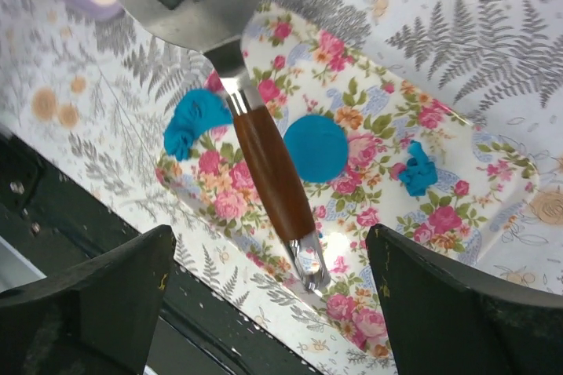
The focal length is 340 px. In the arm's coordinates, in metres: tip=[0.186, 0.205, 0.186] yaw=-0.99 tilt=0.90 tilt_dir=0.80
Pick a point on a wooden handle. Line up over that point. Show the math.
Wooden handle: at (279, 186)
Going straight down, the gripper lands at: (290, 223)
Gap right in the image ≈ -0.006 m
Gap up in the image ≈ 0.020 m
Image right, in the arm's axes = (cos(yaw), sin(yaw)) = (cos(-0.99), sin(-0.99)) = (0.549, -0.836)
Image up, in the arm's axes = (-sin(yaw), cos(yaw)) = (0.836, 0.549)
Move = gap right × image right + gap up × image up = -0.006 × (0.549, -0.836) + 0.020 × (0.836, 0.549) = (0.013, 0.016) m
Goal = tip + move = (0.186, 0.205) + (0.013, 0.016) = (0.199, 0.221) m
Distance to move = √(0.013² + 0.016²) = 0.021 m
Lined up already (within 0.02 m)? 0.021 ≥ 0.02, so no
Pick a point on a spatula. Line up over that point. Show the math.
Spatula: at (198, 23)
Going straight down, the gripper lands at: (290, 223)
Gap right in the image ≈ -0.045 m
Gap up in the image ≈ 0.107 m
Image right, in the arm's axes = (cos(yaw), sin(yaw)) = (cos(-0.99), sin(-0.99)) = (0.549, -0.836)
Image up, in the arm's axes = (-sin(yaw), cos(yaw)) = (0.836, 0.549)
Move = gap right × image right + gap up × image up = -0.045 × (0.549, -0.836) + 0.107 × (0.836, 0.549) = (0.065, 0.096) m
Goal = tip + move = (0.186, 0.205) + (0.065, 0.096) = (0.251, 0.301) m
Distance to move = √(0.065² + 0.096²) = 0.116 m
Lined up already (within 0.02 m)? 0.116 ≥ 0.02, so no
